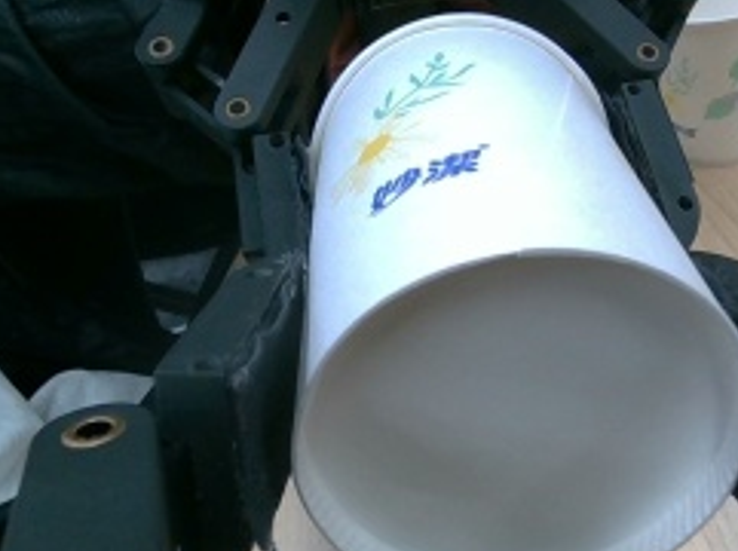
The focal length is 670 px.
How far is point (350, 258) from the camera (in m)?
0.077
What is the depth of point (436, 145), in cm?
8.3
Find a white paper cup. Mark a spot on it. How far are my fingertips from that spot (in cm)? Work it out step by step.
Where the fingertips would meet: pixel (491, 316), depth ≈ 11.2 cm
White paper cup: pixel (528, 402), depth ≈ 7.5 cm
Ahead = object depth - fingertip depth = 7.5 - 11.2 = -3.7 cm
Right of the fingertips ≈ 0.1 cm
Down from the fingertips ≈ 0.7 cm
Straight-line distance = sqrt(ahead^2 + right^2 + down^2) = sqrt((-3.7)^2 + 0.1^2 + 0.7^2) = 3.8 cm
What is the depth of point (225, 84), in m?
0.134
